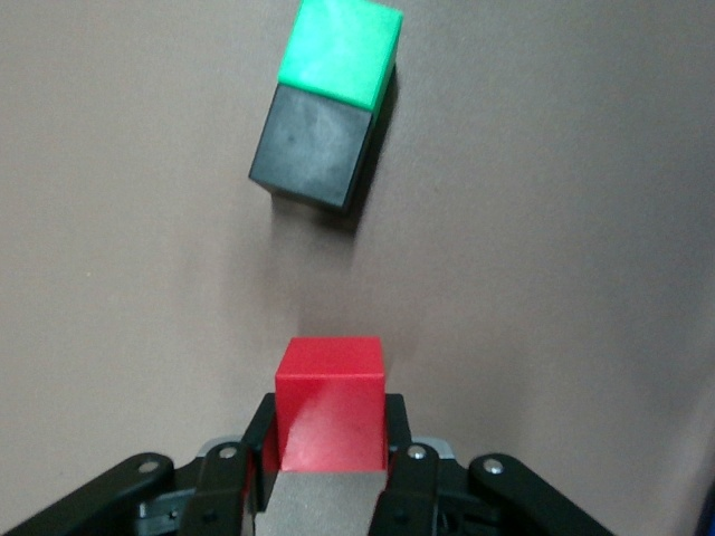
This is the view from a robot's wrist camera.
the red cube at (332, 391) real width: 0.035 meters
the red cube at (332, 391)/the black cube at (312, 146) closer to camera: The red cube
